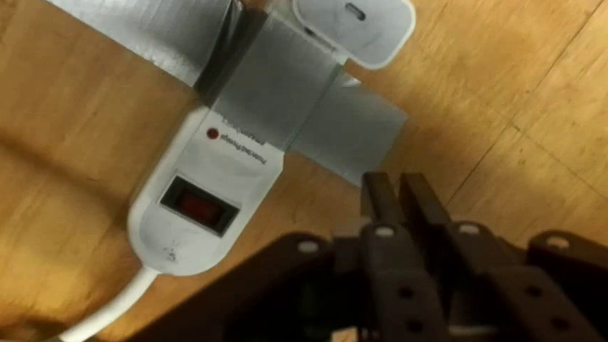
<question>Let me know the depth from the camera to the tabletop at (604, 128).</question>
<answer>approx. 31.2 centimeters</answer>
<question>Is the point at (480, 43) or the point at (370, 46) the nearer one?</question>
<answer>the point at (370, 46)</answer>
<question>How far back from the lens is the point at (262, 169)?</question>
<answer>approx. 24.5 centimeters</answer>
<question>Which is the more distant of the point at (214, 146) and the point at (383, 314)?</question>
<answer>the point at (214, 146)</answer>
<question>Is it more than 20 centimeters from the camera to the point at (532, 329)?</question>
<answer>no</answer>
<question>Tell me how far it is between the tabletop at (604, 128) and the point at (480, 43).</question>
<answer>approx. 10.2 centimeters</answer>
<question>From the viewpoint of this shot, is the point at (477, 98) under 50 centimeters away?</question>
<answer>yes</answer>
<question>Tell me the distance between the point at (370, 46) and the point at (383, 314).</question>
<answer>approx. 12.1 centimeters</answer>
